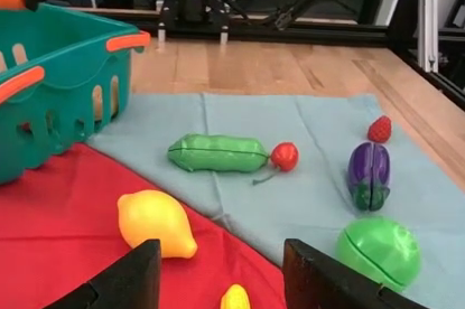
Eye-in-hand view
What's the approach-axis offset to the yellow lemon at (x=155, y=222) from the fingertips?

114mm.

is the yellow lemon at (x=155, y=222) on the gripper's right side

No.

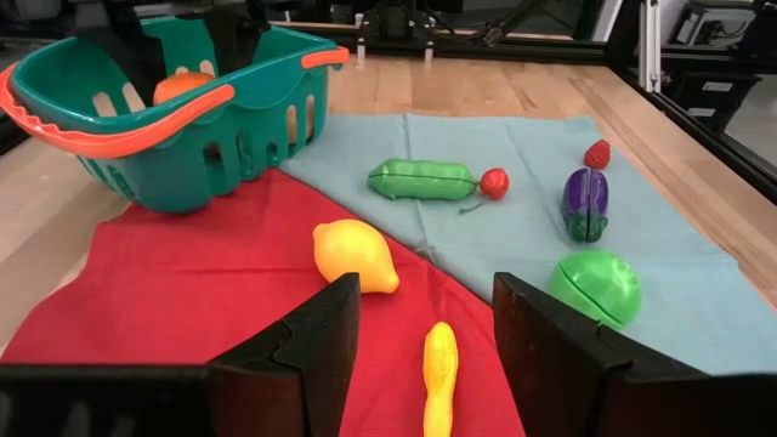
What's the approach-axis offset to the lemon at (x=353, y=254) from the fingertips?

114mm.

is the lemon at (x=353, y=254) on the gripper's right side

No.

